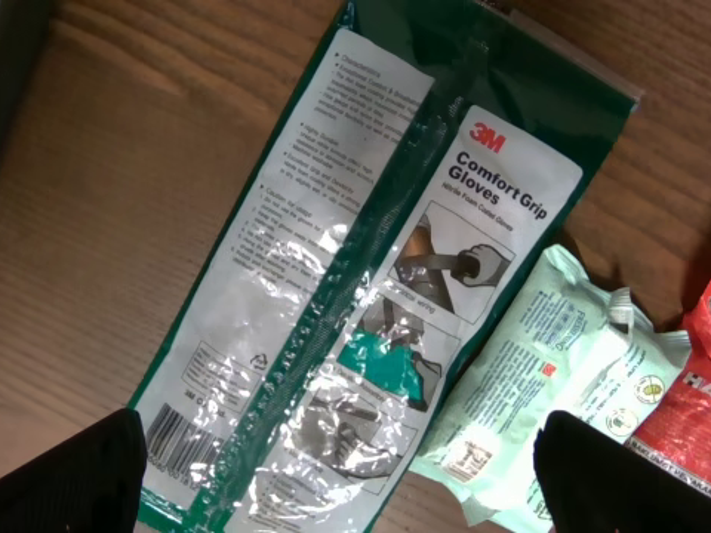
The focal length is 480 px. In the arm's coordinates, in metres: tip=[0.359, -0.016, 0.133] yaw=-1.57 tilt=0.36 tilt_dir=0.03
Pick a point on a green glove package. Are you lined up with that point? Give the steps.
Green glove package: at (446, 132)
Going straight down, the gripper lands at: (337, 313)
Gap right in the image ≈ 0.046 m
Gap up in the image ≈ 0.081 m
Image right, in the arm's axes = (cos(yaw), sin(yaw)) = (cos(-1.57), sin(-1.57)) = (0.001, -1.000)
Image up, in the arm's axes = (-sin(yaw), cos(yaw)) = (1.000, 0.001)
Move = gap right * image right + gap up * image up = 0.046 * (0.001, -1.000) + 0.081 * (1.000, 0.001) = (0.081, -0.046) m
New position = tip + move = (0.359, -0.016) + (0.081, -0.046) = (0.440, -0.062) m
Distance to move = sqrt(0.081^2 + (-0.046)^2) = 0.093 m
Lined up (within 0.02 m)? 0.093 >= 0.02, so no
